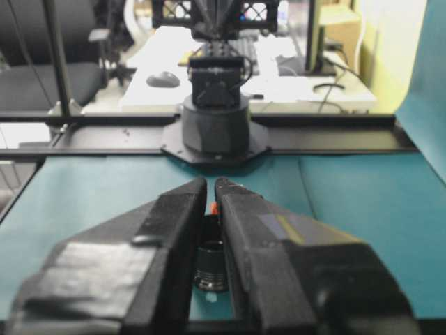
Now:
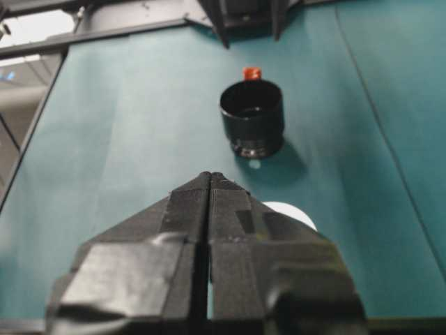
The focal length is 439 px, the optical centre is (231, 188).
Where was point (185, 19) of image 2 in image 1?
[161, 150]
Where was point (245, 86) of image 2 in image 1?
[211, 220]
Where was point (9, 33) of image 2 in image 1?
out of view
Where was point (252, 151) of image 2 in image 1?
[210, 284]
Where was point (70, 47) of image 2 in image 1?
[47, 158]
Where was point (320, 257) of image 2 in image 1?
on the gripper
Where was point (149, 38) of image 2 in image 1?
[125, 162]
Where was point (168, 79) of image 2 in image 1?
[137, 202]
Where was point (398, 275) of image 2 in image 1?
out of view
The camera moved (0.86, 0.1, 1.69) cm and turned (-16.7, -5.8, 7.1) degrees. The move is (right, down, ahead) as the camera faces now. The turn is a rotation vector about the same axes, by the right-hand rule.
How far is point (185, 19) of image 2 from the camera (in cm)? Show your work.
Same point in image 1: (161, 150)
Lens distortion: small
With the camera's turn undone = (161, 150) rotated by (16.7, 5.8, -7.1) degrees = (190, 22)
Shift in x = 190 − 185 = 5 px, too small to triangulate
Depth by eye ≈ 76.7 cm
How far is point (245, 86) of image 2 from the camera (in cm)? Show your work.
Same point in image 1: (211, 220)
Lens distortion: small
With the camera's turn undone = (211, 220) rotated by (16.7, 5.8, -7.1) degrees = (252, 90)
Shift in x = 252 − 245 = 7 px, too small to triangulate
Depth by eye ≈ 50.9 cm
